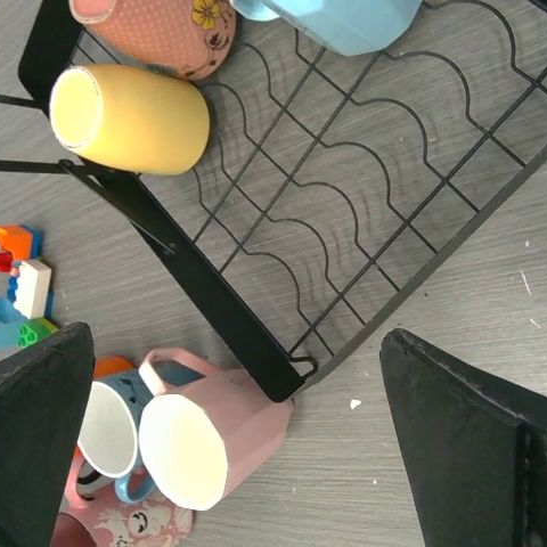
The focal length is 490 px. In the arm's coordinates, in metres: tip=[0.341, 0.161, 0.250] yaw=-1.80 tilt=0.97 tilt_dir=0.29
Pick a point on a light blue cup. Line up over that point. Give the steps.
Light blue cup: at (119, 398)
Spot straight below the gripper: (438, 284)
Error right in the image ≈ -0.216 m
Error up in the image ≈ -0.096 m
Image right, in the arm's axes = (cos(yaw), sin(yaw)) = (cos(-1.80), sin(-1.80)) = (-0.227, -0.974)
Image up, in the arm's axes = (-sin(yaw), cos(yaw)) = (0.974, -0.227)
Move = error right · image right + error up · image up = -0.216 · (-0.227, -0.974) + (-0.096) · (0.974, -0.227) = (-0.044, 0.232) m
Target = tip + move = (0.341, 0.161) + (-0.044, 0.232) = (0.297, 0.393) m
Distance to move = √((-0.044)² + 0.232²) = 0.236 m
Lined up before moving (within 0.02 m)? 0.236 ≥ 0.02, so no
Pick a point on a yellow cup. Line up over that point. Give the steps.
Yellow cup: at (129, 114)
Spot straight below the gripper: (438, 284)
Error right in the image ≈ -0.181 m
Error up in the image ≈ 0.118 m
Image right, in the arm's axes = (cos(yaw), sin(yaw)) = (cos(-1.80), sin(-1.80)) = (-0.227, -0.974)
Image up, in the arm's axes = (-sin(yaw), cos(yaw)) = (0.974, -0.227)
Move = error right · image right + error up · image up = -0.181 · (-0.227, -0.974) + 0.118 · (0.974, -0.227) = (0.156, 0.150) m
Target = tip + move = (0.341, 0.161) + (0.156, 0.150) = (0.497, 0.311) m
Distance to move = √(0.156² + 0.150²) = 0.216 m
Lined up before moving (within 0.02 m)? 0.216 ≥ 0.02, so no
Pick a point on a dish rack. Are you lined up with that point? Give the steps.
Dish rack: at (353, 176)
Spot straight below the gripper: (438, 284)
Error right in the image ≈ -0.053 m
Error up in the image ≈ 0.076 m
Image right, in the arm's axes = (cos(yaw), sin(yaw)) = (cos(-1.80), sin(-1.80)) = (-0.227, -0.974)
Image up, in the arm's axes = (-sin(yaw), cos(yaw)) = (0.974, -0.227)
Move = error right · image right + error up · image up = -0.053 · (-0.227, -0.974) + 0.076 · (0.974, -0.227) = (0.086, 0.034) m
Target = tip + move = (0.341, 0.161) + (0.086, 0.034) = (0.427, 0.195) m
Distance to move = √(0.086² + 0.034²) = 0.092 m
Lined up (within 0.02 m)? 0.092 ≥ 0.02, so no
